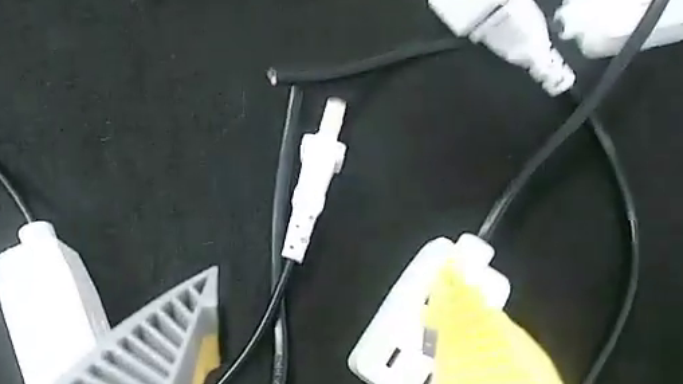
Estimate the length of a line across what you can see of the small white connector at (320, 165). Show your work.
Real span: about 5.3 cm
Edge pixels: (304, 258), (332, 98)
Apparent span = sqrt((332 - 304)^2 + (258 - 98)^2) = 162 px
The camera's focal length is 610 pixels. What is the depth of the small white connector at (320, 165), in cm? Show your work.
Depth = focal length * real span / apparent span = 610 * 5.3 / 162 = 20.0 cm
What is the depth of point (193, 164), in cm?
20.8
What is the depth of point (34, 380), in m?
0.16
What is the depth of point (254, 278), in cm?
19.8
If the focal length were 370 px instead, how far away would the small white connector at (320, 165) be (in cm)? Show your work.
Depth = focal length * real span / apparent span = 370 * 5.3 / 162 = 12.1 cm
